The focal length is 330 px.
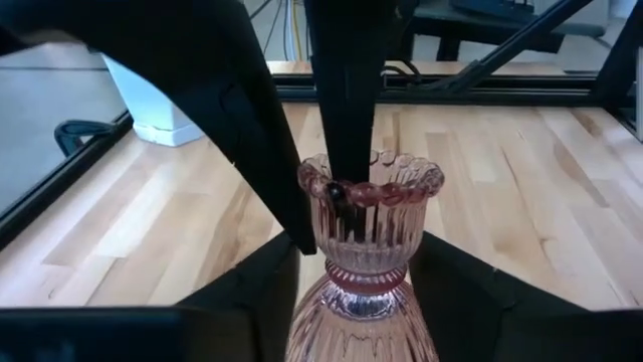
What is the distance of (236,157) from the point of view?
7.4 cm

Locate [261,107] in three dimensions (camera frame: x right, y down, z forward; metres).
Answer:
(-0.014, -0.018, 0.075)

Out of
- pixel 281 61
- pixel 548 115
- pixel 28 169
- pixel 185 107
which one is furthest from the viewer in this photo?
pixel 28 169

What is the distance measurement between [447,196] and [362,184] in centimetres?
31.5

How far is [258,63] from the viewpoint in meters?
0.081

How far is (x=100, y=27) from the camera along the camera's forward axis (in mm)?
51

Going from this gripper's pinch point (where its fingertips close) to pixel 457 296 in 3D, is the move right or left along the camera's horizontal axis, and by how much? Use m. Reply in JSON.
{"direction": "right", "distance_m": 0.020}

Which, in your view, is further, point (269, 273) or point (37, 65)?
point (37, 65)

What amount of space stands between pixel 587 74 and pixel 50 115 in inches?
117.60

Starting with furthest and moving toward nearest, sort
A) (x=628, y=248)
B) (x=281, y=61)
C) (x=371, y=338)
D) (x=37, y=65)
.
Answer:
1. (x=37, y=65)
2. (x=281, y=61)
3. (x=628, y=248)
4. (x=371, y=338)

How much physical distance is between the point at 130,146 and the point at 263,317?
1.607ft

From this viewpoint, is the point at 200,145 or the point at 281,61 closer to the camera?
the point at 200,145

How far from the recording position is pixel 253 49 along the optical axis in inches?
3.18

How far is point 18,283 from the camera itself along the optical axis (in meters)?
0.300

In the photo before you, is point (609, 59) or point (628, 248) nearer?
point (628, 248)

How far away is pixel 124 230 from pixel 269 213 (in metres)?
0.155

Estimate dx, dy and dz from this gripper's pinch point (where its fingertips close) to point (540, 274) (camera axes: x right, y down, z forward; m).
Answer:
(0.179, 0.060, 0.173)

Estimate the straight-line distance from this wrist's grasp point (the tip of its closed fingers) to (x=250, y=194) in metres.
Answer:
0.286

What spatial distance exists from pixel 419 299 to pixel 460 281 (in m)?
0.026

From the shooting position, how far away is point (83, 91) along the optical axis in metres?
2.583

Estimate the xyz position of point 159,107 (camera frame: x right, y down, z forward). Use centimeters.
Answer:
(-21.7, -10.1, 42.6)

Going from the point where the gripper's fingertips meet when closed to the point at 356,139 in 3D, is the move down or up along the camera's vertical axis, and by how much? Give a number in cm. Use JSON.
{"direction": "up", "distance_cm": 2.9}

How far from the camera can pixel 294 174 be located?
3.27 inches

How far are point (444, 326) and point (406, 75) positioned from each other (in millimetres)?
526

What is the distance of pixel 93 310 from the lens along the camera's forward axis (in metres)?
0.036

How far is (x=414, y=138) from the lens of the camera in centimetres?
44.9

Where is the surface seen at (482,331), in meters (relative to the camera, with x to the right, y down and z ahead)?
(0.031, 0.029, 0.064)
